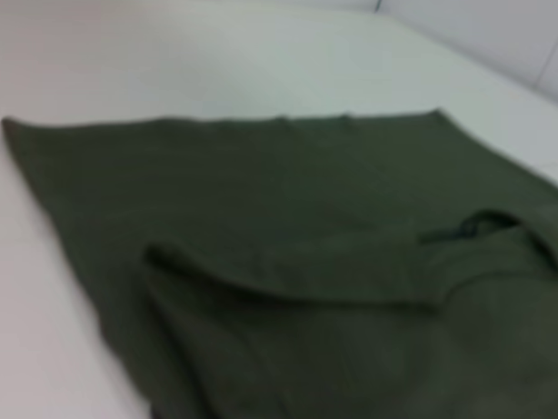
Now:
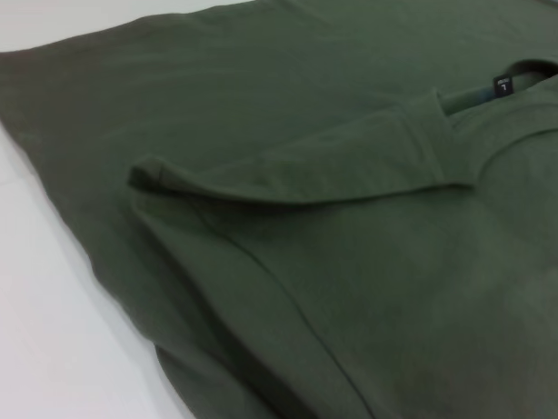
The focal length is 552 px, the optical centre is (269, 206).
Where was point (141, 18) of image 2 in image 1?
[163, 117]
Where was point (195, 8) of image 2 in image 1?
[208, 116]
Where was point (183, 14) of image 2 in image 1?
[199, 121]
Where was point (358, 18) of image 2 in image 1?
[345, 149]
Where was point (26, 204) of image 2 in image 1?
[44, 261]
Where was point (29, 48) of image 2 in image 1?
[60, 125]
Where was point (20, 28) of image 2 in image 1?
[53, 106]
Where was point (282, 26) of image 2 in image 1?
[280, 145]
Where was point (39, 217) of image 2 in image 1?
[55, 274]
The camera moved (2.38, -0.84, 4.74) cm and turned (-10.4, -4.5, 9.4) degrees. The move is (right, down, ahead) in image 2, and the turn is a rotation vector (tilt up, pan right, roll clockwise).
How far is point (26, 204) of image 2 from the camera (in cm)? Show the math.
In image 1: (44, 261)
Lens distortion: small
With the camera's turn undone = (44, 261) rotated by (10.4, 4.5, -9.4) degrees = (98, 192)
Parallax in x = 98 - 26 = 72 px
Pixels from centre = 98 - 269 = -171 px
Depth = (focal length · move right - pixels from centre · move ahead) / parallax = (552 · 2.38 - (-171) · 4.74) / 72 = (1313.76 - (-810.54)) / 72 = 2124.3 / 72 = 29.5 cm
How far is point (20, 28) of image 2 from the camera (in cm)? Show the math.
In image 1: (53, 106)
Lens distortion: small
With the camera's turn undone = (53, 106) rotated by (10.4, 4.5, -9.4) degrees = (71, 37)
Parallax in x = 71 - 20 = 51 px
Pixels from centre = 71 - 269 = -198 px
Depth = (focal length · move right - pixels from centre · move ahead) / parallax = (552 · 2.38 - (-198) · 4.74) / 51 = (1313.76 - (-938.52)) / 51 = 2252.28 / 51 = 44.2 cm
